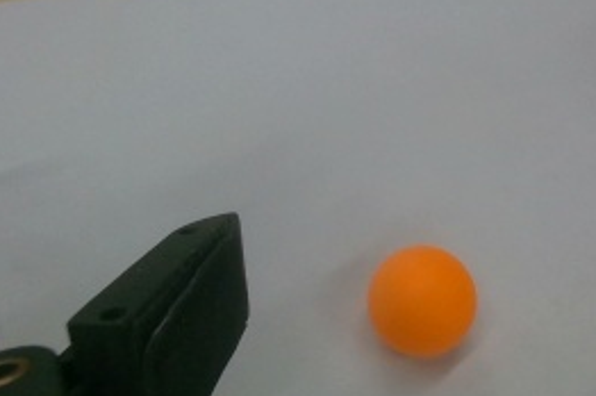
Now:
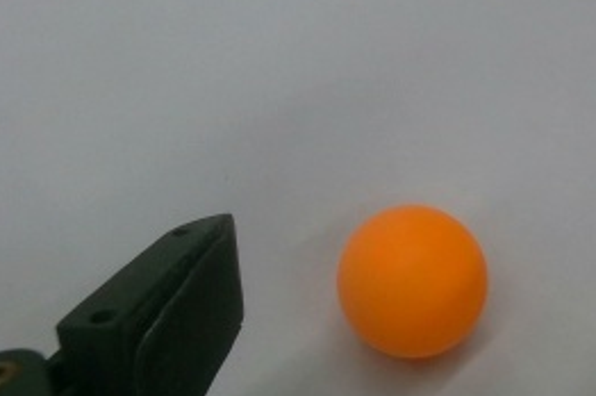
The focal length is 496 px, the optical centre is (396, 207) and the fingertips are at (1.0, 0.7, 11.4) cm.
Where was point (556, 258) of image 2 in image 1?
[528, 285]
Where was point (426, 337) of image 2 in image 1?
[433, 339]
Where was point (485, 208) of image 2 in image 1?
[475, 247]
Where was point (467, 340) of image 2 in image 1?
[460, 345]
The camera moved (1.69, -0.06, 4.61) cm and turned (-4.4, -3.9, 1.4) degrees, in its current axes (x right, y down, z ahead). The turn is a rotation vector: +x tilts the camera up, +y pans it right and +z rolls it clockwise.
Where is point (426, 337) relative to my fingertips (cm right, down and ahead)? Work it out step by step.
Same point in image 1: (433, 339)
Lens distortion: small
Without the rotation = (433, 339) rotated by (4.4, 3.9, -1.4) degrees = (469, 298)
Shift in x = 469 - 426 = 43 px
Pixels from centre = 469 - 396 = 73 px
Depth = (focal length * move right - pixels from centre * move ahead) / shift = (496 * 1.69 - 73 * 4.61) / 43 = (838.24 - 336.53) / 43 = 501.71 / 43 = 11.7 cm
Right of the camera = (x - centre x) * depth / focal length = (426 - 396) * 11.7 / 496 = 0.7 cm
Down from the camera = (y - centre y) * depth / focal length = (337 - 207) * 11.7 / 496 = 3.1 cm
From the fingertips = (right, down, depth) - fingertips = (0.7, 3.1, 11.7) - (1.0, 0.7, 11.4) = (-0.3, 2.4, 0.3) cm
Between the fingers? no
